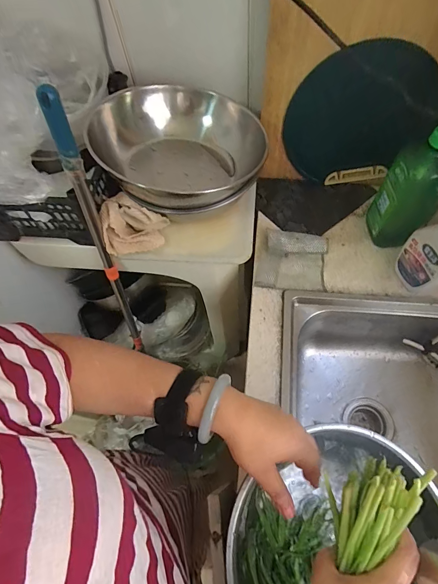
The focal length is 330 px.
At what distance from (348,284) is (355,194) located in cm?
25.0

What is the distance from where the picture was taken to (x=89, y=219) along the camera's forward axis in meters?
0.577

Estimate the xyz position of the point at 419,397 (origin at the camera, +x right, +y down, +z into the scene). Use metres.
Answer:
(0.461, 0.244, 0.728)

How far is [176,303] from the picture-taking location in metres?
1.079

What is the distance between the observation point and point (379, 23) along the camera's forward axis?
56.2 cm

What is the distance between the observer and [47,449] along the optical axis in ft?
0.910

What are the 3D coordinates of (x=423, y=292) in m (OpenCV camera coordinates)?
(0.413, 0.002, 0.645)

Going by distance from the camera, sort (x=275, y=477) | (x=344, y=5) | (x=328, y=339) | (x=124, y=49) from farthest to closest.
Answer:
(x=124, y=49) → (x=328, y=339) → (x=344, y=5) → (x=275, y=477)

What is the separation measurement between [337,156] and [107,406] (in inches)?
27.27

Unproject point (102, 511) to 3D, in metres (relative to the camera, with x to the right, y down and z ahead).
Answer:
(-0.096, 0.184, 0.273)

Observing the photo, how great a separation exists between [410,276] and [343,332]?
18.8 centimetres

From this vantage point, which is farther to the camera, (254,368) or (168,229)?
(168,229)

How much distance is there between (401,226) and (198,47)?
2.692ft

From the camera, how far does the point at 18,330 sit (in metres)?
0.343

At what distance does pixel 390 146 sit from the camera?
27.40 inches

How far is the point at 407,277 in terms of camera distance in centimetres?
63.3

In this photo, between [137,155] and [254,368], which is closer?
[254,368]

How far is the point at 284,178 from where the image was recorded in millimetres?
796

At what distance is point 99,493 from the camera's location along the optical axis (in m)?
0.282

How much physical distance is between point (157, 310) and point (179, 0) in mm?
767

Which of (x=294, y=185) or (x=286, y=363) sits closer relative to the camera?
(x=286, y=363)

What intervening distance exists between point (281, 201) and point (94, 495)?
2.327 feet

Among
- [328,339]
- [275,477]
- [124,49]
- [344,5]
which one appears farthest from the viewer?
[124,49]
